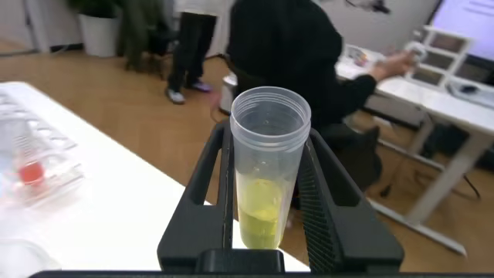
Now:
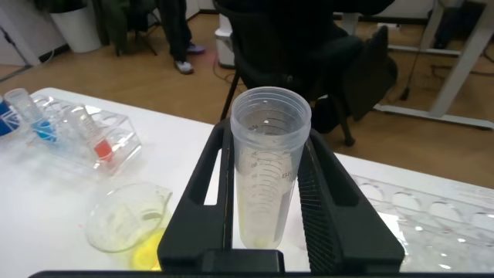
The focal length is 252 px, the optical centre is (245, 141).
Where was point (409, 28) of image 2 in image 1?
[401, 129]
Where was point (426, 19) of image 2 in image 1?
[417, 127]
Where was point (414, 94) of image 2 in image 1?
[394, 194]
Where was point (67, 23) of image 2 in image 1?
[90, 26]
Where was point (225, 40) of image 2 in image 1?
[230, 88]
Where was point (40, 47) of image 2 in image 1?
[56, 38]
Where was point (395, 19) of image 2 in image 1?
[390, 118]
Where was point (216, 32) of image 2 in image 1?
[224, 78]
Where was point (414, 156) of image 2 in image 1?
hidden
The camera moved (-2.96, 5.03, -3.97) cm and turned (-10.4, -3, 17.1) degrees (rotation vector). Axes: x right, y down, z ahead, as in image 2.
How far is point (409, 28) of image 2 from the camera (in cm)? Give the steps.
Match in image 1: (401, 129)
Lens distortion: small
With the camera's turn undone = (401, 129) rotated by (10.4, 3, -17.1) degrees = (409, 30)
Shift in y = 30 - 28 = 2 px, too small to triangulate
Estimated depth: about 247.1 cm
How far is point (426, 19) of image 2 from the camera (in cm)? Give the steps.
Match in image 1: (417, 127)
Lens distortion: small
With the camera's turn undone = (417, 127) rotated by (10.4, 3, -17.1) degrees = (426, 22)
Shift in y = 22 - 19 = 3 px, too small to triangulate
Estimated depth: about 250.8 cm
